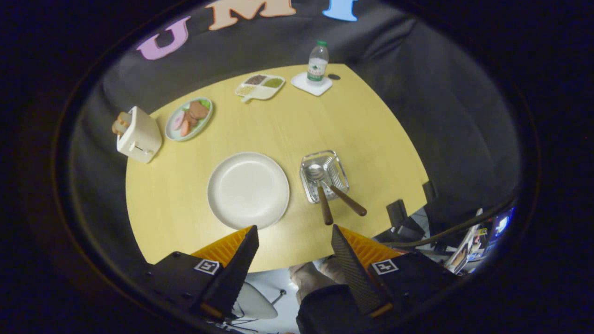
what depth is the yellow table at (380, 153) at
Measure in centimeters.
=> 40.5 centimeters
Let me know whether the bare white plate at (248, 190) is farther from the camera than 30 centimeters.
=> yes
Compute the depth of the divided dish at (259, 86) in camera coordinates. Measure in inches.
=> 18.4 inches
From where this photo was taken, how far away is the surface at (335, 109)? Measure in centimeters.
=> 45.9 centimeters
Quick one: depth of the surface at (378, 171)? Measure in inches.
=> 15.2 inches
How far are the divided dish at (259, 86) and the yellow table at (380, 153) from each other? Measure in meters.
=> 0.479 meters
